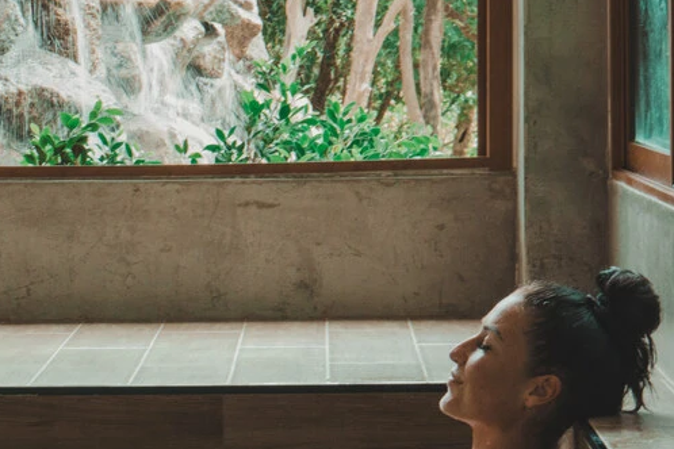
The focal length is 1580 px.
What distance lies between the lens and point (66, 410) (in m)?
4.72

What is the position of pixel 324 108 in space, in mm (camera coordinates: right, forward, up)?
(-53, 6662, 484)

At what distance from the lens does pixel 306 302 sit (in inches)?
243

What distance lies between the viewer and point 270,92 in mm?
6627

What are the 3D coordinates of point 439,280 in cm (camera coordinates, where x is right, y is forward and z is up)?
(40, 618, -22)

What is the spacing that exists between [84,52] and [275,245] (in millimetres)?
1340

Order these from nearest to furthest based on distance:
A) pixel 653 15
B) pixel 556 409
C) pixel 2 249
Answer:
1. pixel 556 409
2. pixel 653 15
3. pixel 2 249

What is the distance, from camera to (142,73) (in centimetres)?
685

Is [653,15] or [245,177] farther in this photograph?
[245,177]

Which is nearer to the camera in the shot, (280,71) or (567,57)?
(567,57)

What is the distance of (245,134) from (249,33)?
463 mm

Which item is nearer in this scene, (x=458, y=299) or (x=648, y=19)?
(x=648, y=19)

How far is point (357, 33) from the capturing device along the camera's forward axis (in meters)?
6.55

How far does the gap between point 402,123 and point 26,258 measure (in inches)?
63.6

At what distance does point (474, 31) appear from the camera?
6.37 m

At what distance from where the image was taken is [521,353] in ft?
12.0

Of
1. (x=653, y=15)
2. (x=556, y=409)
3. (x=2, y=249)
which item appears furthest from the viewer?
(x=2, y=249)

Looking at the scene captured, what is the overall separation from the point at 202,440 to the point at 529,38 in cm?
198

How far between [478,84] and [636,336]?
2.64 metres

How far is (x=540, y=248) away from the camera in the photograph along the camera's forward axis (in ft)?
18.8

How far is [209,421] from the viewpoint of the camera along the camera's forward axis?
4685 mm

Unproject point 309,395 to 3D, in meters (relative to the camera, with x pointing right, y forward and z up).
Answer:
(-0.08, 4.68, -0.51)

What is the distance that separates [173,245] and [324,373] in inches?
56.4
